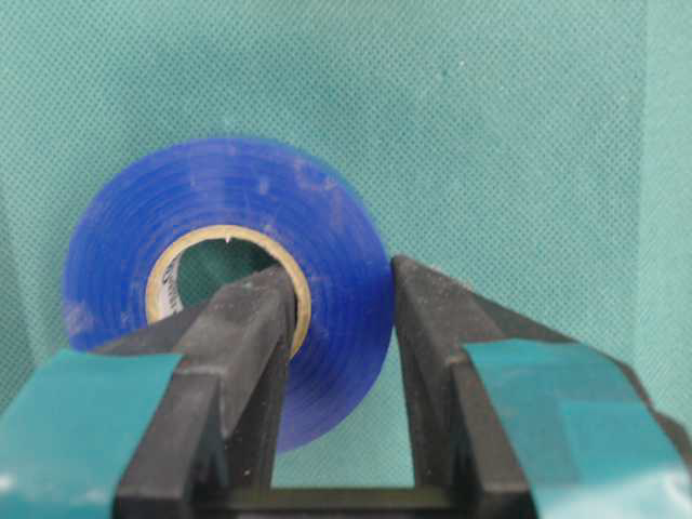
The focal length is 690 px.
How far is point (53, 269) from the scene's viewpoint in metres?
0.172

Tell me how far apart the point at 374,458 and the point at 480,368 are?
106mm

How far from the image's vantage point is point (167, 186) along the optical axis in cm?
13.7

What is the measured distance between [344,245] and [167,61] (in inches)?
2.54

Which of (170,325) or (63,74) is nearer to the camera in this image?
(170,325)

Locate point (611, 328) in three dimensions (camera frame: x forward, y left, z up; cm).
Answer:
(17.4, -7.0, -1.9)

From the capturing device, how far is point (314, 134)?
165 mm

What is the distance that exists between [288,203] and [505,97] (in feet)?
0.204

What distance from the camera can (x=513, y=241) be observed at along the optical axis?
0.170 meters

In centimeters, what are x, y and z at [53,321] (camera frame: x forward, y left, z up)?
(17.5, 7.2, -1.7)

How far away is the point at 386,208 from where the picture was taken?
0.168 meters

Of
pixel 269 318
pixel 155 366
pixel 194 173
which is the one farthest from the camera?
pixel 194 173

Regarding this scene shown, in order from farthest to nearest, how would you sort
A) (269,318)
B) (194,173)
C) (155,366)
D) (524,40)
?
(524,40) → (194,173) → (269,318) → (155,366)

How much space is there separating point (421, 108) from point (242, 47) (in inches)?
1.75

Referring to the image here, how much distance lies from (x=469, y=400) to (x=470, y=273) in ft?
0.313

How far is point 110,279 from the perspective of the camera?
141mm

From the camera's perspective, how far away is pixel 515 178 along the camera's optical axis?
0.546 feet

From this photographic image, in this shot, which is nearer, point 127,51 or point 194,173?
point 194,173

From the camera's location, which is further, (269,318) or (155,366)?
(269,318)

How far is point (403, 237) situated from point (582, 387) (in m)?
0.094

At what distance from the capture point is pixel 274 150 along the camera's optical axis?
0.444 feet

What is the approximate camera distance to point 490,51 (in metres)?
0.161

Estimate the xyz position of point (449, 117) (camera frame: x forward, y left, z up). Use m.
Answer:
(0.164, -0.027, 0.033)
